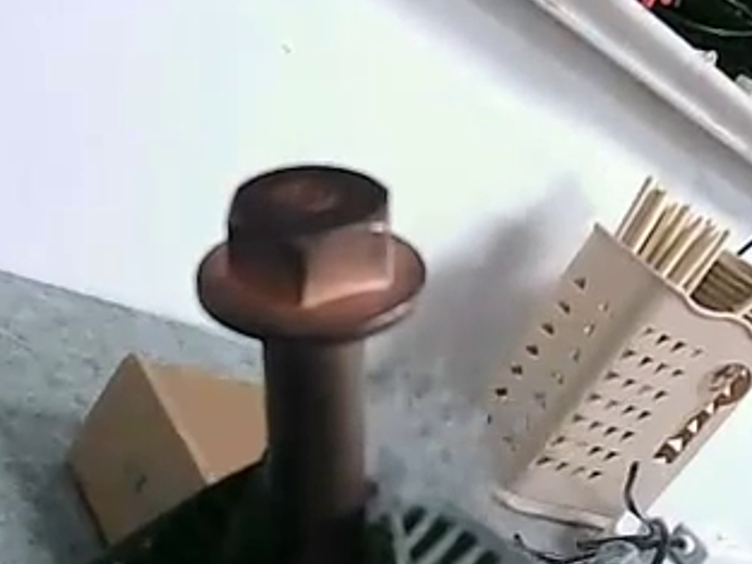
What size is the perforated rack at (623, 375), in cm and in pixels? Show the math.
Physical size ≈ 15.5 cm
Edges: (534, 513), (685, 294)
Apparent size = √((685 − 534)² + (513 − 294)²) = 266 px
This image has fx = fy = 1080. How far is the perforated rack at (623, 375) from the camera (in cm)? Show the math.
Depth = focal length × physical size / apparent size = 1080 × 15.5 / 266 = 62.9 cm
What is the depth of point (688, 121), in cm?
69.9
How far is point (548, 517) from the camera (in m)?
0.641
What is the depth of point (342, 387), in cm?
10.4
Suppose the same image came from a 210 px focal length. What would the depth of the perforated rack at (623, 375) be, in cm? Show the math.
Depth = focal length × physical size / apparent size = 210 × 15.5 / 266 = 12.2 cm
